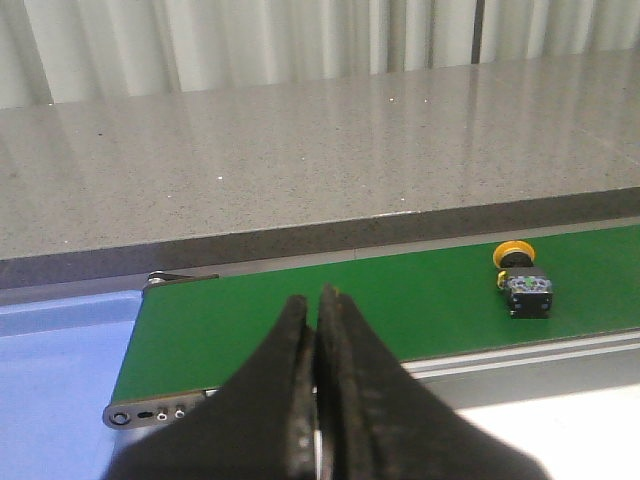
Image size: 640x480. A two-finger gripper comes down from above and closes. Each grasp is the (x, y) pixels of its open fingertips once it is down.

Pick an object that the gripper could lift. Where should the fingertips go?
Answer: [[477, 284], [560, 282]]

